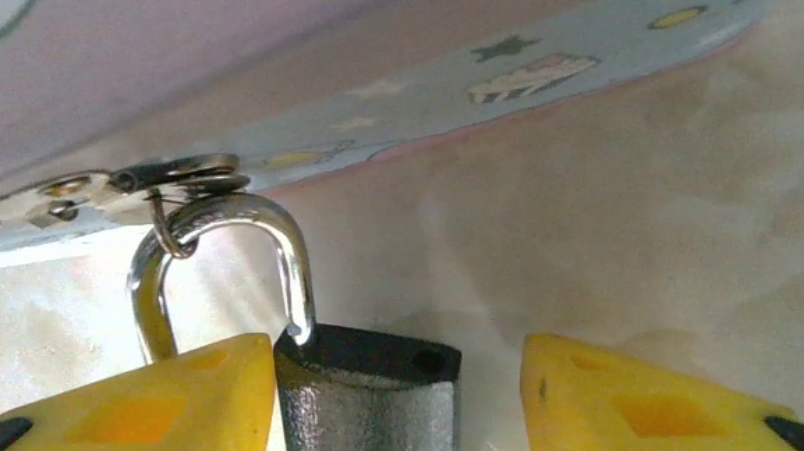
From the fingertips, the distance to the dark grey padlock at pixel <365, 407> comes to 9 mm.
